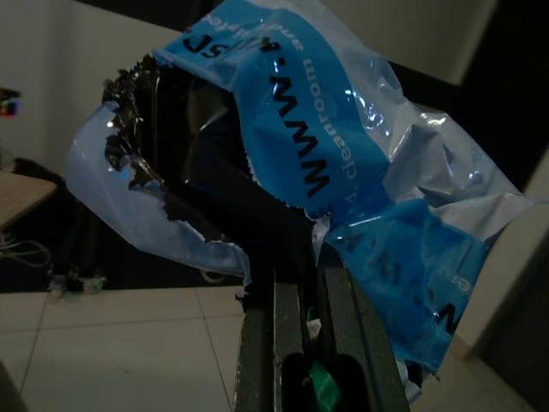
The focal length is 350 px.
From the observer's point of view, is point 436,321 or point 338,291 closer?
point 338,291

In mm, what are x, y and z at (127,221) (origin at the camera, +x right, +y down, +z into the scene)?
(-37, 5, 88)

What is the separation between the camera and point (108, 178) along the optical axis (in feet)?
0.290

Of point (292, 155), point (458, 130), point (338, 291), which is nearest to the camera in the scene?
point (338, 291)

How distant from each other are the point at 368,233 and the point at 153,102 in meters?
0.079

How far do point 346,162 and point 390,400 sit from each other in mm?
72

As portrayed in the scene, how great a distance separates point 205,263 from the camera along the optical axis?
9.0 centimetres

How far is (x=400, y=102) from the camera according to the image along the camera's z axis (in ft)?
0.472

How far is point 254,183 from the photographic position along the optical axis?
0.086 metres

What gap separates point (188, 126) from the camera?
0.095 m

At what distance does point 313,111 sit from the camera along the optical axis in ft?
0.376

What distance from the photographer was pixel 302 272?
83mm

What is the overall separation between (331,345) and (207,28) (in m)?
0.109

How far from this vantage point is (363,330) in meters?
0.072

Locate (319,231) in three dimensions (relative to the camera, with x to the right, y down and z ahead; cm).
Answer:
(1.4, 0.9, 10.4)

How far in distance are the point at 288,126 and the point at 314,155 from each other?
12 mm

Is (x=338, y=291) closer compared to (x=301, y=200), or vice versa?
(x=338, y=291)

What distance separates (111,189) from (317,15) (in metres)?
0.103

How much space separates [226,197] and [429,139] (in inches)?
3.79

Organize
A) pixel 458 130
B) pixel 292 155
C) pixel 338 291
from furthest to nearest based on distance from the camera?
pixel 458 130 > pixel 292 155 > pixel 338 291

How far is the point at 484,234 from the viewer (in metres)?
0.137

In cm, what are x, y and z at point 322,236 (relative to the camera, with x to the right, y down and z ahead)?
(1.4, 1.0, 9.9)
